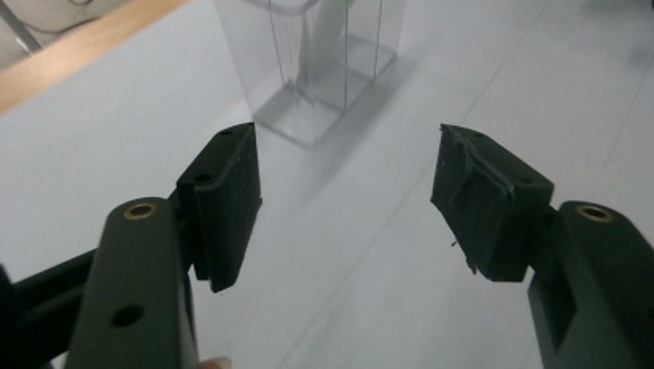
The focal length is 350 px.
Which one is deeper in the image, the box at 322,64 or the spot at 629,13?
spot at 629,13
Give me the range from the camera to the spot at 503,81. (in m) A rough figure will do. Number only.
0.27
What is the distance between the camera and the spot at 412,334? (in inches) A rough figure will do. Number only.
7
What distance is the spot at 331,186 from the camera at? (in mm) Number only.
225
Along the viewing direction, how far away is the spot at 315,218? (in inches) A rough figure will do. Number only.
8
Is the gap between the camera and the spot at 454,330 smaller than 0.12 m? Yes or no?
No.
